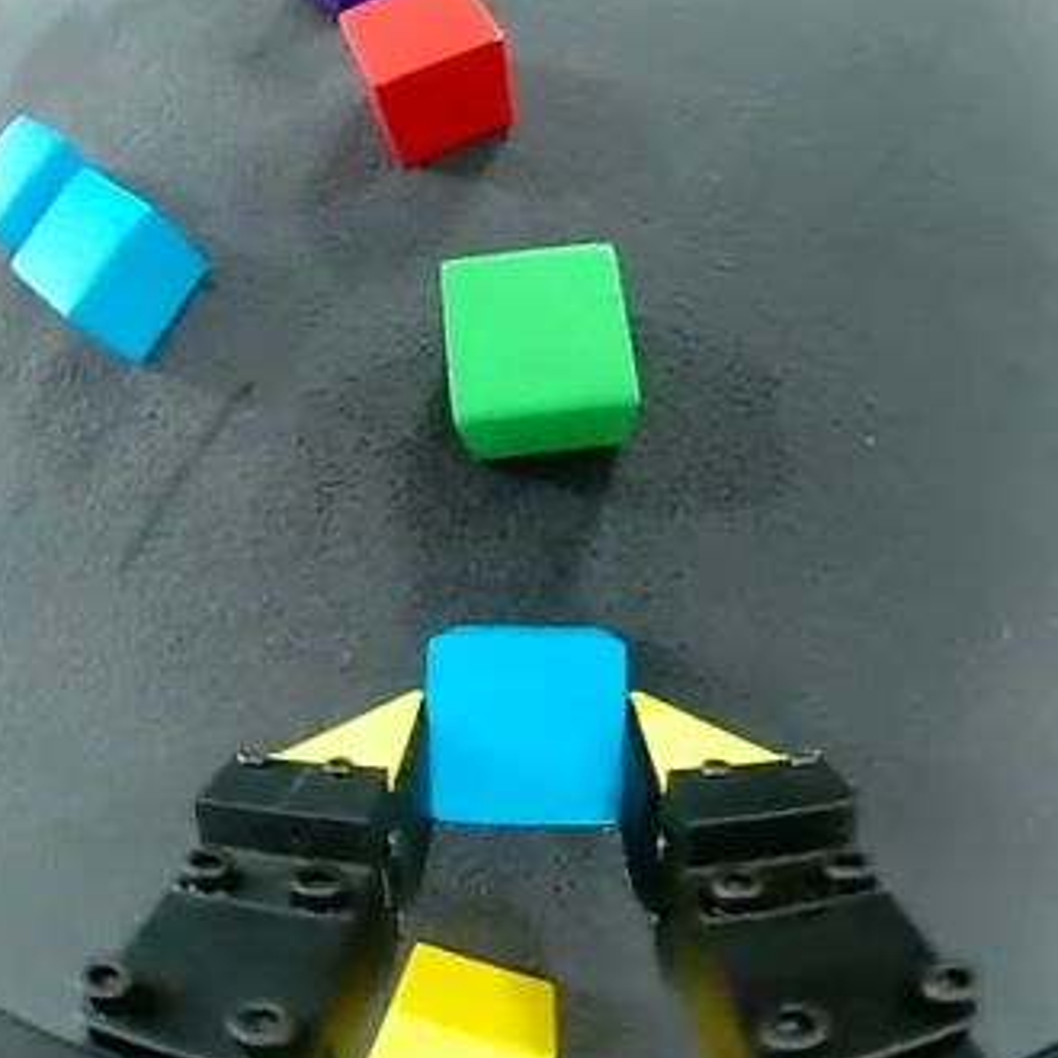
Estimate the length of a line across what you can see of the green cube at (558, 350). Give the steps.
True span ≈ 3.1 cm
Edges: (446, 363), (634, 342)
Span in the image = √((634 - 446)² + (363 - 342)²) = 189 px
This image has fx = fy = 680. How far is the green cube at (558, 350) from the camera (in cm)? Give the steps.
Depth = focal length × true span / span in the image = 680 × 3.1 / 189 = 11.2 cm
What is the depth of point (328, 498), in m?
0.134
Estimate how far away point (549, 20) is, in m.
0.162
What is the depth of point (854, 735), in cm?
11.8
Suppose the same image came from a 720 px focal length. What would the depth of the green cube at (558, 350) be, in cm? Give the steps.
Depth = focal length × true span / span in the image = 720 × 3.1 / 189 = 11.8 cm
